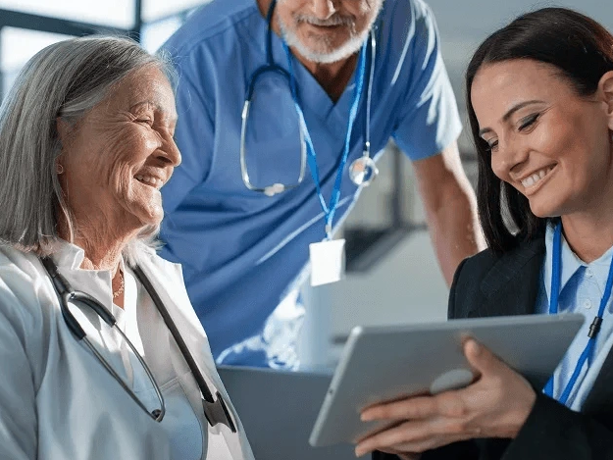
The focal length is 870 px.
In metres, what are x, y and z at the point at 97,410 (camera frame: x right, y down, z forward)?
(-0.26, 0.23, 1.11)

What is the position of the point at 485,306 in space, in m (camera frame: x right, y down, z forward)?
(0.28, 0.12, 1.37)

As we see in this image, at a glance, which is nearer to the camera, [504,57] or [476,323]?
[476,323]

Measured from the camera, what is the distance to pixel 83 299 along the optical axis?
1.19 m

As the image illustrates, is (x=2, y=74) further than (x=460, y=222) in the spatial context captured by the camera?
Yes

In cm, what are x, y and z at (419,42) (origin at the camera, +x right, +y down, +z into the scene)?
(26, -43, 199)

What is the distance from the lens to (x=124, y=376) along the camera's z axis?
1194mm

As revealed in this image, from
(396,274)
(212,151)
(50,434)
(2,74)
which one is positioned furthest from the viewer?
(396,274)

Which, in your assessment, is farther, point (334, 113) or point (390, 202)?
point (390, 202)

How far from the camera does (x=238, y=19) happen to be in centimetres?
182

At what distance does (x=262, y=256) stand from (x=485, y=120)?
75cm

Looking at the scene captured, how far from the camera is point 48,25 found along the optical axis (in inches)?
213

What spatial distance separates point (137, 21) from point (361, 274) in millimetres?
3918

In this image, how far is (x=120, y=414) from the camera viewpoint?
1119 millimetres

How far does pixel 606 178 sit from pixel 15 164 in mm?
836

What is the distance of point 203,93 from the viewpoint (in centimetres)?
180

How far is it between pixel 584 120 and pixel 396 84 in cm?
81

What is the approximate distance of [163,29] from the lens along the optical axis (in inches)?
234

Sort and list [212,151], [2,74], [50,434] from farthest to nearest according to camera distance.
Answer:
[2,74] > [212,151] > [50,434]

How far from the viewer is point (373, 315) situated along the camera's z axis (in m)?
8.82

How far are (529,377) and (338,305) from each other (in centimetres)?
742

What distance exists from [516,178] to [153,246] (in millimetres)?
728

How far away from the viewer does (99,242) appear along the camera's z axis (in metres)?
1.33
